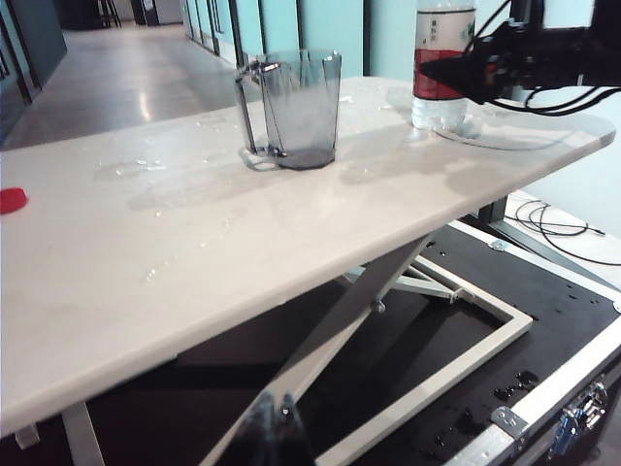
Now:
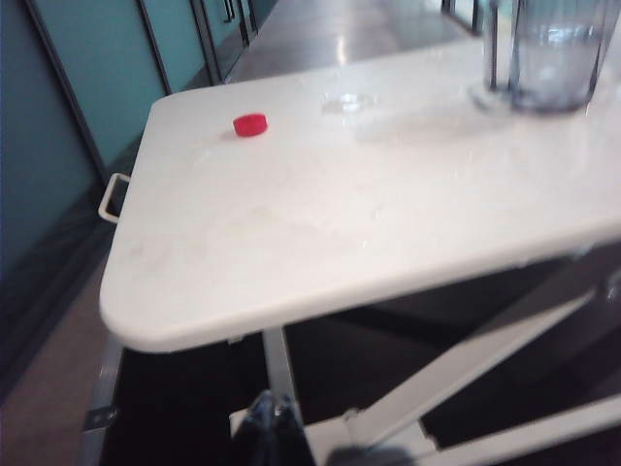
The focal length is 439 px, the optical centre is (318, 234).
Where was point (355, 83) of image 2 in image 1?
[133, 147]
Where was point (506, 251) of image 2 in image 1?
[263, 298]
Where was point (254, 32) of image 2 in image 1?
[37, 89]
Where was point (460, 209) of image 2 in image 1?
[225, 264]
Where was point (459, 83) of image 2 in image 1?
[232, 143]
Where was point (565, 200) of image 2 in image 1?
[311, 243]
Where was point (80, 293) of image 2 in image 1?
out of view
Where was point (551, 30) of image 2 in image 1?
[289, 101]
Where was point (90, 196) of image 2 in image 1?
out of view
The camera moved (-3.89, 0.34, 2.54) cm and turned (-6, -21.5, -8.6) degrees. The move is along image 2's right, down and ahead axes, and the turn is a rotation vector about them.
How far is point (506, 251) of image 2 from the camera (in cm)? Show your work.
In image 1: (263, 298)
Lens distortion: small
Corrected for the turn = (263, 298) rotated by (6, 21.5, 8.6) degrees = (424, 256)
Disparity in x = 424 − 506 = -82 px
Pixels from centre = 424 − 318 = 106 px
Depth = (focal length × move right − pixels from centre × move ahead) / disparity = (439 × (-3.89) − 106 × 2.54) / (-82) = (-1707.71 − 269.24) / (-82) = -1976.95 / (-82) = 24.1 cm
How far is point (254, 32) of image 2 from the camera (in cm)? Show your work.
In image 1: (37, 89)
Lens distortion: small
Corrected for the turn = (37, 89) rotated by (6, 21.5, 8.6) degrees = (249, 35)
Disparity in x = 249 − 254 = -5 px, too small to triangulate
Estimated depth ≈ 442.8 cm
